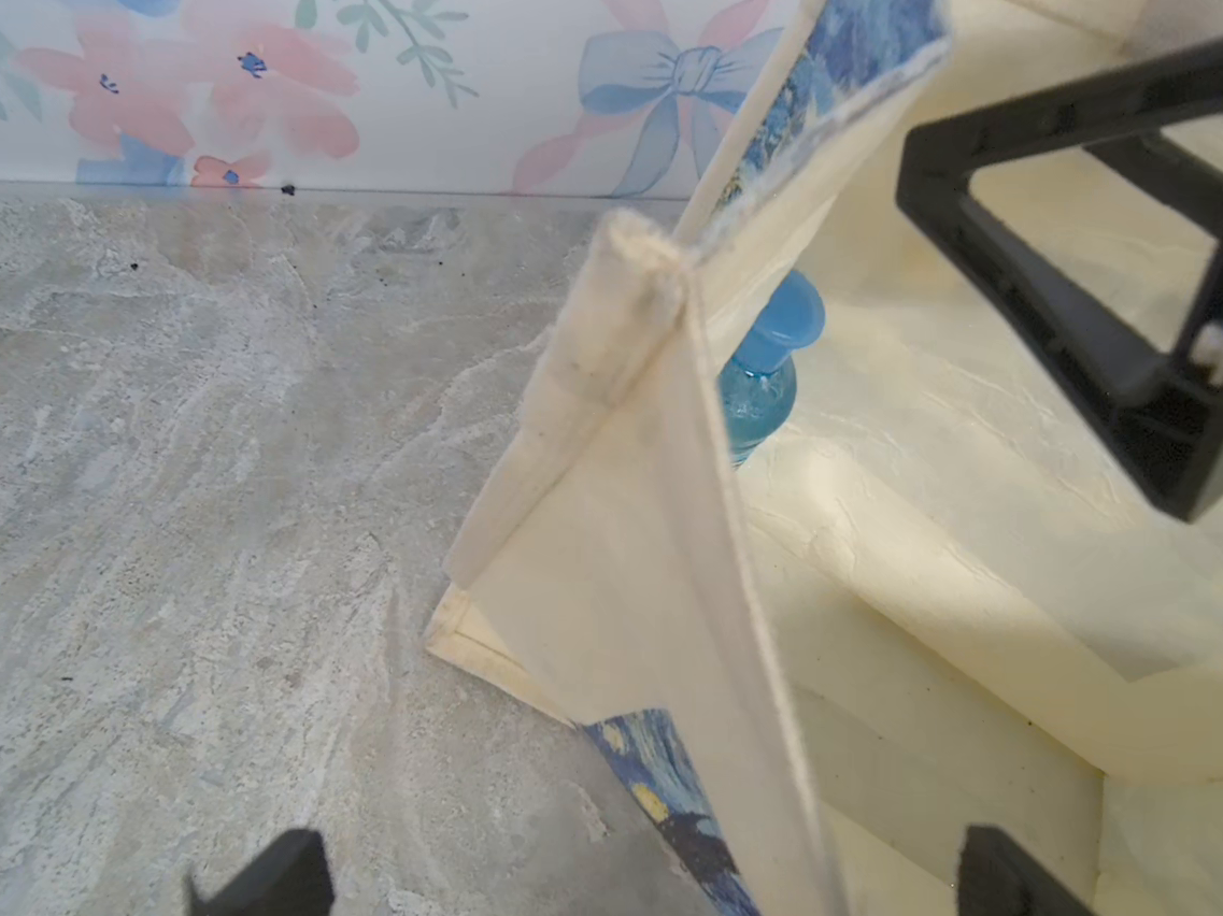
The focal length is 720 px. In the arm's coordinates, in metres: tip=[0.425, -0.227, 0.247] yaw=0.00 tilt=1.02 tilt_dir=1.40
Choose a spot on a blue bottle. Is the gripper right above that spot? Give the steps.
Blue bottle: at (758, 377)
Where the gripper would land: (489, 884)
Error right in the image ≈ 0.063 m
Error up in the image ≈ 0.141 m
Image right, in the arm's axes = (cos(yaw), sin(yaw)) = (cos(0.00), sin(0.00)) = (1.000, 0.000)
Image up, in the arm's axes = (-sin(yaw), cos(yaw)) = (0.000, 1.000)
Move = error right · image right + error up · image up = 0.063 · (1.000, 0.000) + 0.141 · (0.000, 1.000) = (0.063, 0.141) m
Target = tip + move = (0.425, -0.227) + (0.063, 0.141) = (0.488, -0.086) m
Length of the move = √(0.063² + 0.141²) = 0.154 m
Lined up (within 0.02 m)? 0.154 ≥ 0.02, so no
